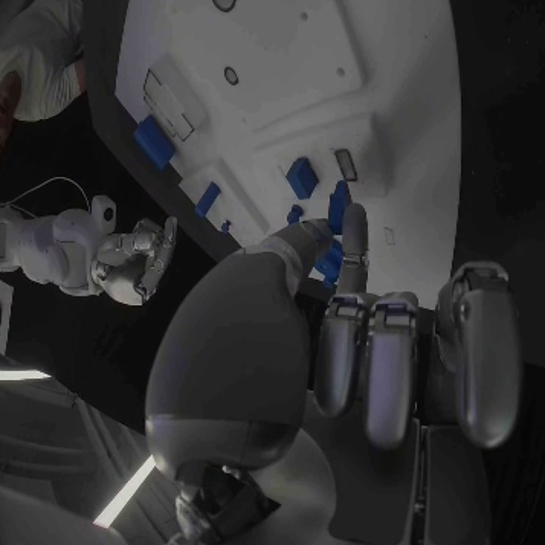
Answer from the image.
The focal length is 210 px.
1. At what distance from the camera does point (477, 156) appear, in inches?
Estimated at 2.9 in.
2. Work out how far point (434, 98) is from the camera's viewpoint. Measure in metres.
Roughly 0.070 m from the viewpoint.
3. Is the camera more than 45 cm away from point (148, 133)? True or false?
False
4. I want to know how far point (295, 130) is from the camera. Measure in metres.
Maybe 0.145 m.
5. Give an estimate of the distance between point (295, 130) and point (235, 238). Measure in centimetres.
Looks like 28.4 cm.
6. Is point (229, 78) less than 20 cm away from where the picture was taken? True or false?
True
